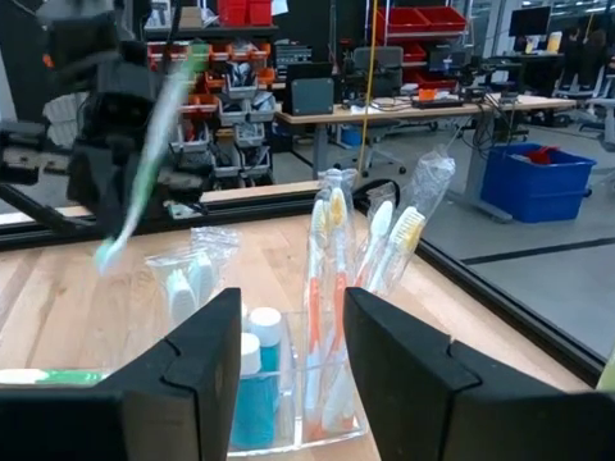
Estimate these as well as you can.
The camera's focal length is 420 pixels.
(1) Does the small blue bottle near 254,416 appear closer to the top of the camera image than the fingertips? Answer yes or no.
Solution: No.
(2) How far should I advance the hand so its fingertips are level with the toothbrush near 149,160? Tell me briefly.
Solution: I'd say 255 mm.
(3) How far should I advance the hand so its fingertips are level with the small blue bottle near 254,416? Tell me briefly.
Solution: I'd say 135 mm.
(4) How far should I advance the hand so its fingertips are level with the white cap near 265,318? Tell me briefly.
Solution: I'd say 167 mm.
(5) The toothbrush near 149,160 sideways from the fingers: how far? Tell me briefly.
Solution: That's 99 mm to the left.
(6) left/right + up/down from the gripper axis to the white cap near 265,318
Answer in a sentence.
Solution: The gripper should go 2 mm to the left and 110 mm down.
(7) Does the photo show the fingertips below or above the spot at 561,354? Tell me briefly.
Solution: The fingertips appear above the spot at 561,354 in the photo.
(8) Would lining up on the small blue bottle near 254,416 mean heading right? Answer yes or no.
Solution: no
